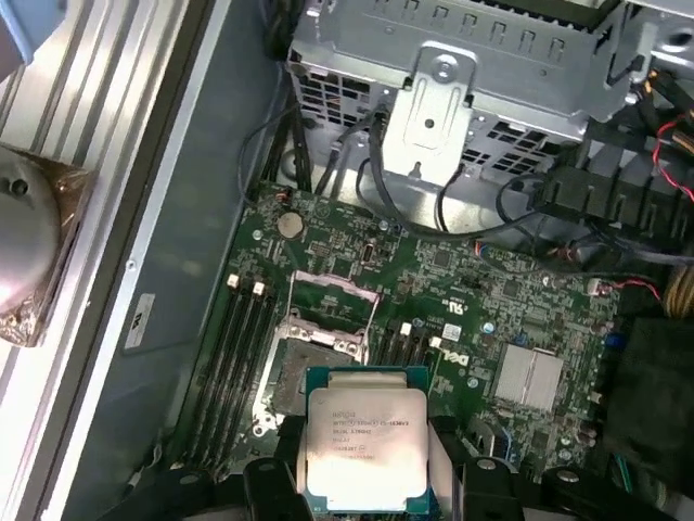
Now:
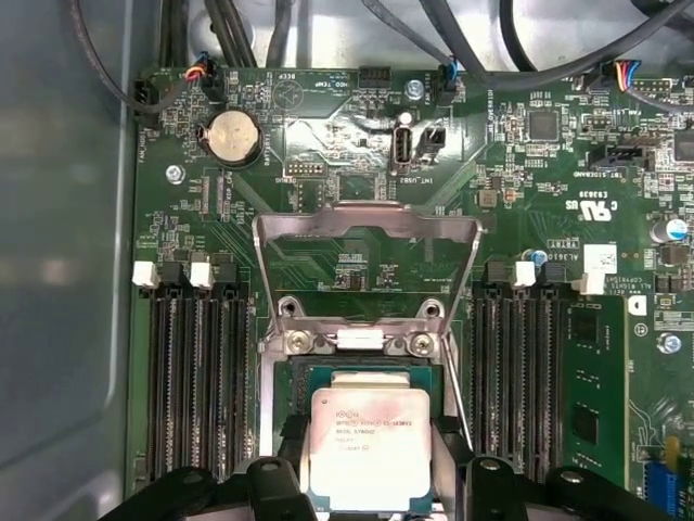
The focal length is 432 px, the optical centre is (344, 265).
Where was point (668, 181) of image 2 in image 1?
[496, 303]
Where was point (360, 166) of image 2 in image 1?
[347, 255]
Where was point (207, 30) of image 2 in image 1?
[291, 162]
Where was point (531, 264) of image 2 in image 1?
[410, 325]
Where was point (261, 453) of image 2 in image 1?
[261, 380]
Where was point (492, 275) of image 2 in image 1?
[391, 325]
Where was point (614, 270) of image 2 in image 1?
[457, 340]
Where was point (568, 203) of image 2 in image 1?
[443, 300]
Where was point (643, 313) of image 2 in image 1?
[465, 364]
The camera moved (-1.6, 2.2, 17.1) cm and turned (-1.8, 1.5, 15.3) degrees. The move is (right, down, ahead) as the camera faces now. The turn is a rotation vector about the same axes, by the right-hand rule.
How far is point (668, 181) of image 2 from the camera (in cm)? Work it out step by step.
In image 1: (496, 303)
Lens distortion: small
Without the rotation = (496, 303) rotated by (1.8, -1.5, -15.3) degrees = (486, 250)
Parallax in x = 486 - 668 = -182 px
Pixels from centre = 486 - 344 = 142 px
Depth = (focal length * move right - pixels from centre * move ahead) / parallax = (432 * (-1.6) - 142 * 17.1) / (-182) = (-691.2 - 2428.2) / (-182) = -3119.4 / (-182) = 17.1 cm
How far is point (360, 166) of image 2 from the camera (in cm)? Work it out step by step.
In image 1: (347, 255)
Lens distortion: small
Without the rotation = (347, 255) rotated by (1.8, -1.5, -15.3) degrees = (331, 243)
Parallax in y = 243 - 166 = 77 px
Pixels from centre = 243 - 265 = -22 px
Depth = (focal length * move down - pixels from centre * move ahead) / parallax = (432 * 2.2 - (-22) * 17.1) / 77 = (950.4 - (-376.2)) / 77 = 1326.6 / 77 = 17.2 cm
